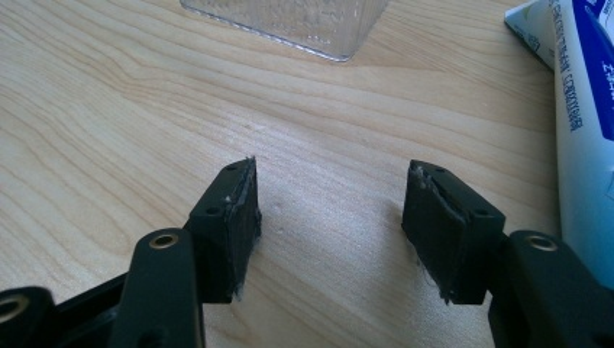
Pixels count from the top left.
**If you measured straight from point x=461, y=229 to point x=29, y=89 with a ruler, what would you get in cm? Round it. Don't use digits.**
Eighteen centimetres.

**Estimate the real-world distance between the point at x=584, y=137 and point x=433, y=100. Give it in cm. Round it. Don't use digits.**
Six centimetres.

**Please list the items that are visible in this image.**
Black gripper fingers, a clear plastic container, a white-and-blue package, a wood-grain surface.

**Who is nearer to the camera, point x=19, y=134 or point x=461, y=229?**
Point x=461, y=229.

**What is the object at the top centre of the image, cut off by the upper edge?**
It appears to be part of a clear, transparent plastic container.

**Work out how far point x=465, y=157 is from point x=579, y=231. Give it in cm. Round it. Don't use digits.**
Four centimetres.

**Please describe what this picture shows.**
The picture shows two black gripper fingers held open above a light wood-grain surface, with a clear plastic container at the top and a white-and-blue package on the right.

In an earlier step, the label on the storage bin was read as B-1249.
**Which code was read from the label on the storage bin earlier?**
The code read from the storage bin label was B-1249.

